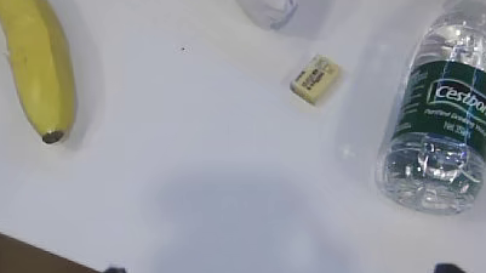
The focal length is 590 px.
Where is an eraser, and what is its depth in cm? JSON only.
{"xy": [314, 79], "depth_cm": 41.8}
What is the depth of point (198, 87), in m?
0.429
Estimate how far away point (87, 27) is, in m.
0.452
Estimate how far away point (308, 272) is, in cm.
37.4
